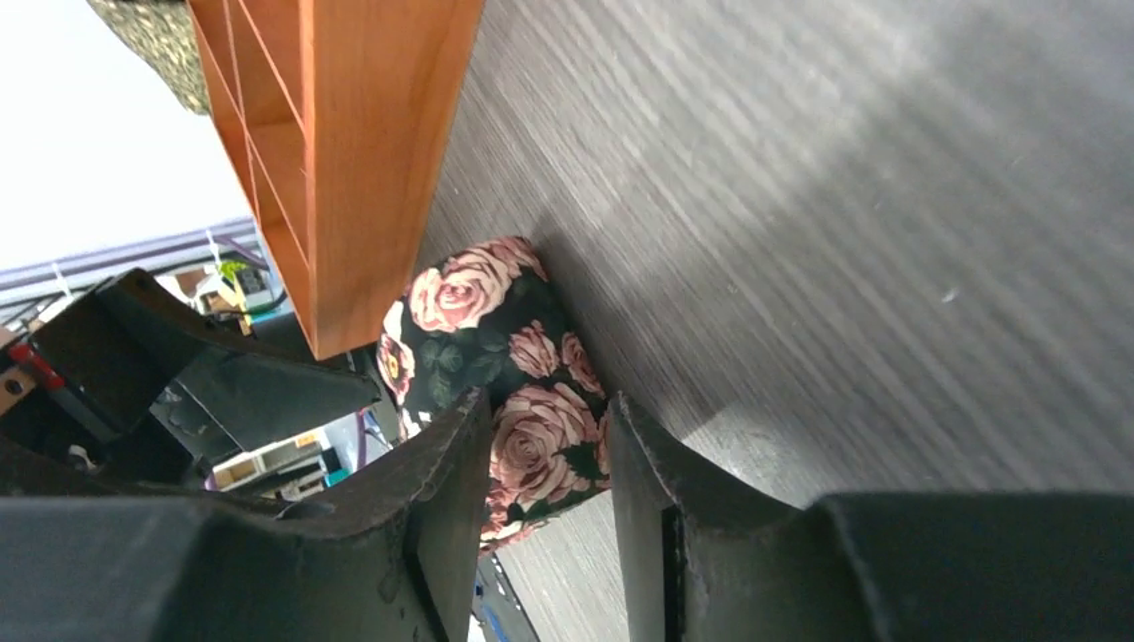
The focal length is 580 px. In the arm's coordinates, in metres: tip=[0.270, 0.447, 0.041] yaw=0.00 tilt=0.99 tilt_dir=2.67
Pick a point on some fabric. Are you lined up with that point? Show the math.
Fabric: at (478, 331)
Spot straight below the gripper: (549, 397)
Error right in the picture ≈ -0.023 m
Error up in the picture ≈ 0.012 m
Picture right, in the arm's axes = (cos(yaw), sin(yaw)) = (cos(0.00), sin(0.00)) = (1.000, 0.000)
Picture up, in the arm's axes = (-sin(yaw), cos(yaw)) = (0.000, 1.000)
Move = error right × picture right + error up × picture up = -0.023 × (1.000, 0.000) + 0.012 × (0.000, 1.000) = (-0.023, 0.012) m
Target = tip + move = (0.270, 0.447) + (-0.023, 0.012) = (0.247, 0.459) m
Length of the move = √((-0.023)² + 0.012²) = 0.026 m
Lined up (within 0.02 m)? 0.026 ≥ 0.02, so no
